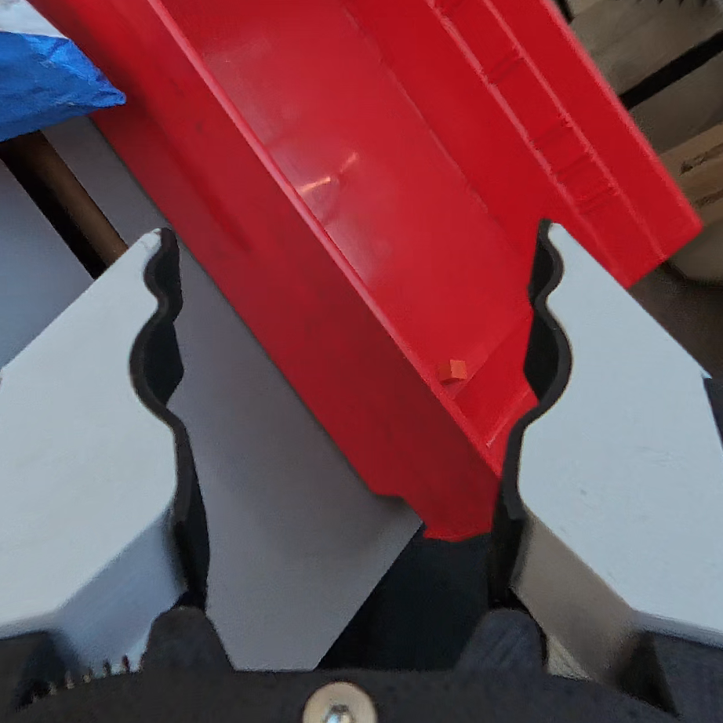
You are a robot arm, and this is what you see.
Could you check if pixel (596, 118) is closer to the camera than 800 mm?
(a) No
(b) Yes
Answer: (b) Yes
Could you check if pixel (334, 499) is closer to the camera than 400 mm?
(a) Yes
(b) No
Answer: (a) Yes
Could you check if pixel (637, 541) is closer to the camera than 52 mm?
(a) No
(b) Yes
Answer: (a) No
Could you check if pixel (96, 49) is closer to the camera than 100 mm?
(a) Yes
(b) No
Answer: (b) No
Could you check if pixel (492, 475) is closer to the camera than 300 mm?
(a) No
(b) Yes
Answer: (b) Yes
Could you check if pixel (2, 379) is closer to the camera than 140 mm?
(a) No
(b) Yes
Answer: (b) Yes
